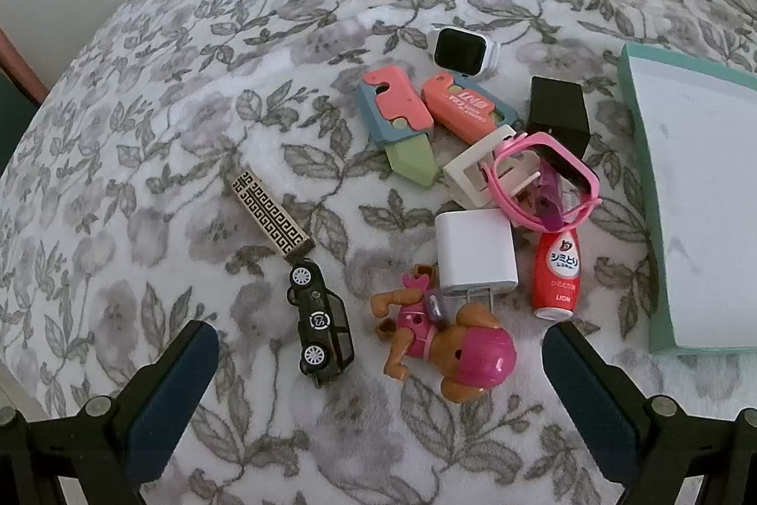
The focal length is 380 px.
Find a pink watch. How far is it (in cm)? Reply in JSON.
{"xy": [558, 161], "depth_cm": 19.5}
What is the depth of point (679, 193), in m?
0.205
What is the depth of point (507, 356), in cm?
16.3
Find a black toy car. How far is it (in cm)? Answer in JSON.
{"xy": [322, 328], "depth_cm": 19.0}
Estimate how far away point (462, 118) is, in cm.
24.5
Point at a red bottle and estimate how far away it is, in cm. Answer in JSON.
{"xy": [558, 254], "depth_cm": 19.2}
